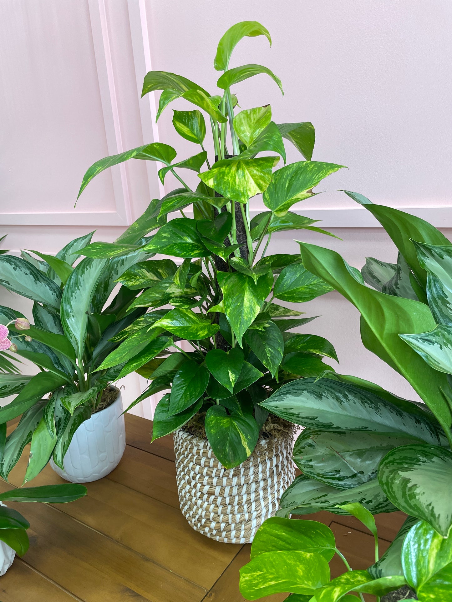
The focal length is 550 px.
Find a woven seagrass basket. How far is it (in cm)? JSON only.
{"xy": [231, 487], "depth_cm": 92.2}
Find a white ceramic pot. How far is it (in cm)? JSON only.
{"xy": [96, 446], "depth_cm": 114.3}
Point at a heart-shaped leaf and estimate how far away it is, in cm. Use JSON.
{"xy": [225, 366], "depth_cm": 85.3}
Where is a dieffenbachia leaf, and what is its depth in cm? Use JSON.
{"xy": [344, 409], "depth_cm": 71.3}
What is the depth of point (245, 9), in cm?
126.5
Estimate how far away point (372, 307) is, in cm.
60.6
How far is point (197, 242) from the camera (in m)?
0.887
